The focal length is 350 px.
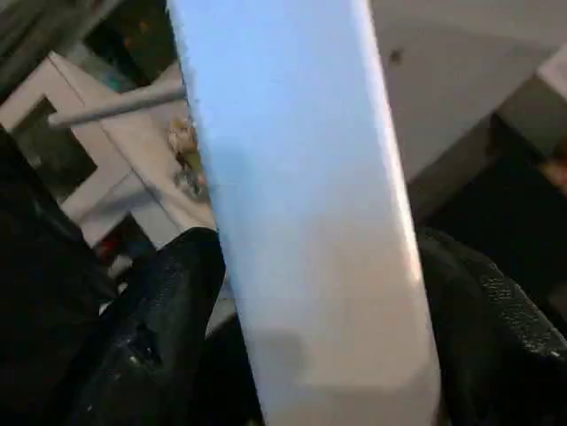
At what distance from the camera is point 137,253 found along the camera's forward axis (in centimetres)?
65.5

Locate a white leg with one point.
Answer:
(292,160)
